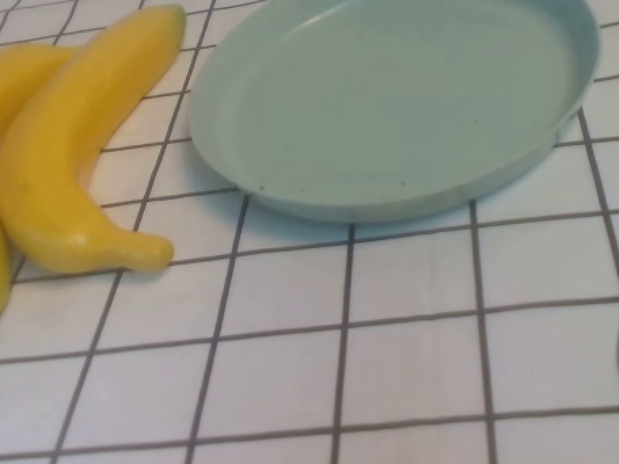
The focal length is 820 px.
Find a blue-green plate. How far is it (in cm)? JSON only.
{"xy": [392, 86], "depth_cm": 40.7}
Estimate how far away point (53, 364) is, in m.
0.324
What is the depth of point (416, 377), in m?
0.284
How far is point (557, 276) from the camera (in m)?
0.303
